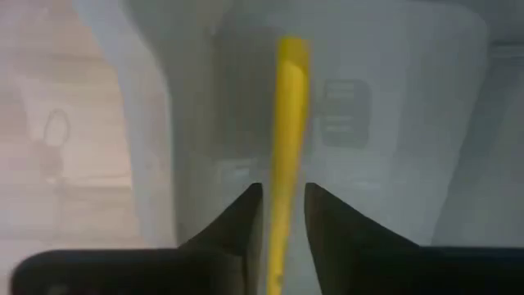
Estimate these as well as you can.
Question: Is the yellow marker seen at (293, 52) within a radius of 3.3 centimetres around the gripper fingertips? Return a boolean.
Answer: False

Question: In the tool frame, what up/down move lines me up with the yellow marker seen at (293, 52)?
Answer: Up: 5.4 centimetres

